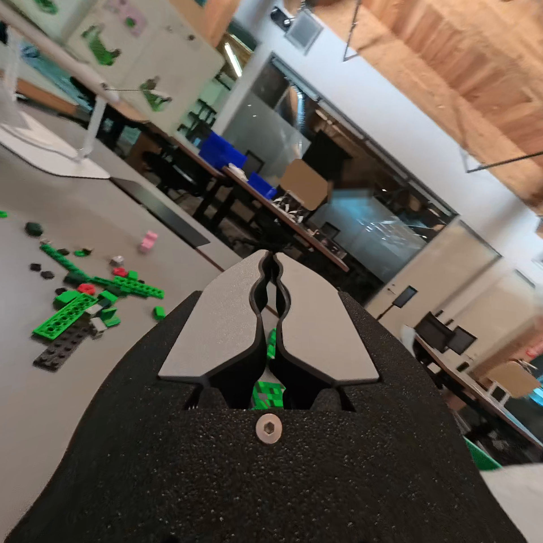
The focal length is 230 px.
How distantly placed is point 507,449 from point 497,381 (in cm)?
270.7

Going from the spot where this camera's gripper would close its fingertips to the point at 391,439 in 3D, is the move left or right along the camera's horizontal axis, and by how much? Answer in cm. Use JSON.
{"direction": "right", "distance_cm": 2.5}

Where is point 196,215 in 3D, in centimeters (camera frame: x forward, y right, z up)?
(213.7, -70.7, 52.7)

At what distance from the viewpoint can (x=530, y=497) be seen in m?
0.24

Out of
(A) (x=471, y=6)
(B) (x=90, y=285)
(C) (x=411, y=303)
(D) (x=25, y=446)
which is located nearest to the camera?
(D) (x=25, y=446)

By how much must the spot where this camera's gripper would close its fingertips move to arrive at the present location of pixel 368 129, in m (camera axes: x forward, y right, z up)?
(3.256, 1.445, 2.115)

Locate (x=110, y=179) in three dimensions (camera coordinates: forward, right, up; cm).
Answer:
(52.6, -37.1, 21.3)

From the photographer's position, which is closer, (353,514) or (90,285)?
(353,514)

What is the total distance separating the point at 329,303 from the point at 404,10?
4322 mm

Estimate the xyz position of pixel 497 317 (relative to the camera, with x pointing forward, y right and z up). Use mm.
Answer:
(3838, 3809, -774)

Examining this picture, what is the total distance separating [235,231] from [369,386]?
12.672 feet

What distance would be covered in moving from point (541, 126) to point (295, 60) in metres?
3.19

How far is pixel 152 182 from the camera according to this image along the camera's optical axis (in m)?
3.01

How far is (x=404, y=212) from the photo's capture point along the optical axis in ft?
12.05

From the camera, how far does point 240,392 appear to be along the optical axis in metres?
0.07

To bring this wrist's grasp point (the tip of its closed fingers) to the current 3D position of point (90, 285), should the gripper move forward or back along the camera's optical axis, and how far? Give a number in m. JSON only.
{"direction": "forward", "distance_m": 0.114}

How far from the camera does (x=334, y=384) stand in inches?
2.45

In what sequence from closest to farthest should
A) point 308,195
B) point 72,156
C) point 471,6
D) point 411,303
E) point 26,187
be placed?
point 26,187
point 72,156
point 308,195
point 471,6
point 411,303

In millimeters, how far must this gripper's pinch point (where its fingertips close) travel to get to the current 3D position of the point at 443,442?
111

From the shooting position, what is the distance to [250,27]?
328.0 centimetres

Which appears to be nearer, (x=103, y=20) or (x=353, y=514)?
(x=353, y=514)

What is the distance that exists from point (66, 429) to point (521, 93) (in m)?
4.33

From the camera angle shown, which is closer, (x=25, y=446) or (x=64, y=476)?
(x=64, y=476)

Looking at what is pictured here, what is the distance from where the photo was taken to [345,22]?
306.8cm

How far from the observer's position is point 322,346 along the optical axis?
72mm

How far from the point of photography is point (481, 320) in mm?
3890

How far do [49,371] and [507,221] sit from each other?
5031 mm
